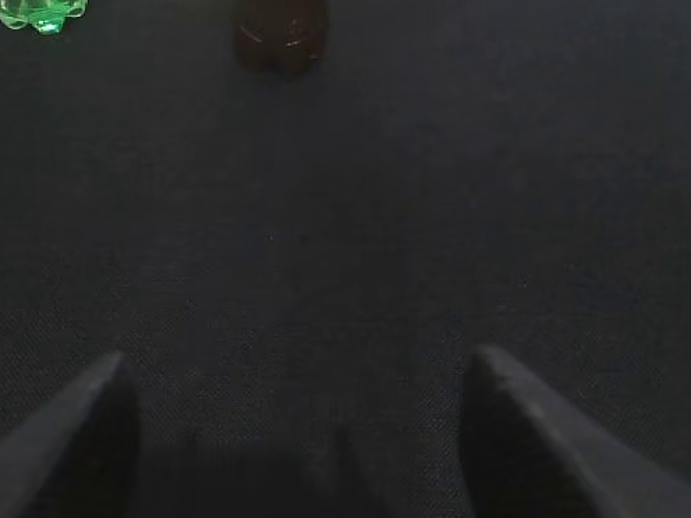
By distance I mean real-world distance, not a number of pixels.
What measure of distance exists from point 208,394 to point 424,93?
0.717 ft

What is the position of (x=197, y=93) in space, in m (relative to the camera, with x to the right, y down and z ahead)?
(-0.084, -0.094, 0.385)

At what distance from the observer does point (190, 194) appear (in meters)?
0.342

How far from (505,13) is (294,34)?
5.97 inches

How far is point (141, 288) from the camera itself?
308 mm

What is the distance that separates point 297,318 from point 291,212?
0.201 ft

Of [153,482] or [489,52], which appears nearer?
[153,482]

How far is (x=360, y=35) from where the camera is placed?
1.403ft

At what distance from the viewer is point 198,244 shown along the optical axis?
325 millimetres

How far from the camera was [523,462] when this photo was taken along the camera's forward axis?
0.097m

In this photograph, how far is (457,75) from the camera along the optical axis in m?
0.412

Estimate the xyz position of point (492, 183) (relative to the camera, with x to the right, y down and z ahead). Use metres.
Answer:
(0.077, -0.040, 0.364)

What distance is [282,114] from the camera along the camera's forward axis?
0.381 metres

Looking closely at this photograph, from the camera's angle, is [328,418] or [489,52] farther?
[489,52]

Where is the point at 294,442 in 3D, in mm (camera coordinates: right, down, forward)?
(-21, 74, 274)

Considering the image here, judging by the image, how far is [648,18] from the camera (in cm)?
46.1

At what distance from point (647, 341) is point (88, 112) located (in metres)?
0.304

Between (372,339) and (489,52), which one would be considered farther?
(489,52)

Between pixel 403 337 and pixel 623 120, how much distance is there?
0.652 ft

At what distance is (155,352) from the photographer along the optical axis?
291mm

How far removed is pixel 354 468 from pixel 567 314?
0.125 metres
